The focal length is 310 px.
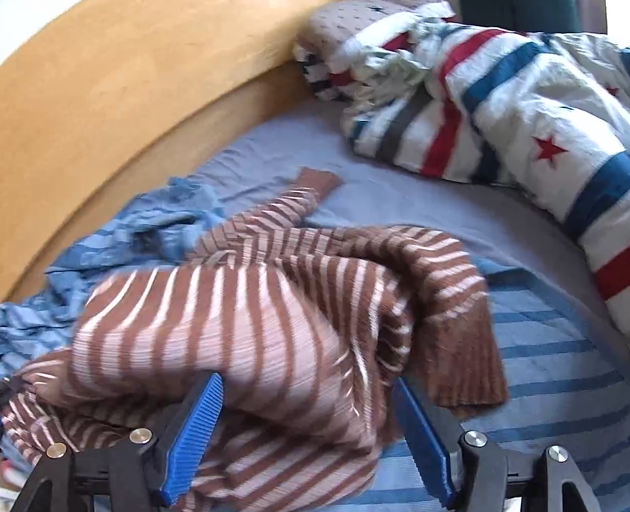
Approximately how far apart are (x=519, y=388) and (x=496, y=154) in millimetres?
276

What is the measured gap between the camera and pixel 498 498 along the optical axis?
4.4 centimetres

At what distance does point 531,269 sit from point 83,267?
2.007ft

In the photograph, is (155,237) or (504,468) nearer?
(504,468)

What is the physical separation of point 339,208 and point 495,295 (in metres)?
0.213

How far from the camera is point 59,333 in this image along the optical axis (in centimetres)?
34.4

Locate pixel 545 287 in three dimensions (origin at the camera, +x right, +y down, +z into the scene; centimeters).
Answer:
(22.9, 2.4, 24.6)

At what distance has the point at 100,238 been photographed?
428 mm

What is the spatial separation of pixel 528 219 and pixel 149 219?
0.507 meters

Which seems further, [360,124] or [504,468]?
[360,124]

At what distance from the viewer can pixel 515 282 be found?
0.261m

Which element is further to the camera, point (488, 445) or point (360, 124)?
point (360, 124)

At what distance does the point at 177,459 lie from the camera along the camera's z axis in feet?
0.200

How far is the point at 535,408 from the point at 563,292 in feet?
0.394

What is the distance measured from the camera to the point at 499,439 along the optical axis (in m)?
0.183

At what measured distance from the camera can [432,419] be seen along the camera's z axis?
0.253ft

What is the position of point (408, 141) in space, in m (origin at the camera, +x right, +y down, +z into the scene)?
(0.125, -0.156, 0.386)

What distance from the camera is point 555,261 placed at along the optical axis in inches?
10.15

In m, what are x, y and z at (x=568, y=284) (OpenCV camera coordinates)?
(0.259, 0.020, 0.237)

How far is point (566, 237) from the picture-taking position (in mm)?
269

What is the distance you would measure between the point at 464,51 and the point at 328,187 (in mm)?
276
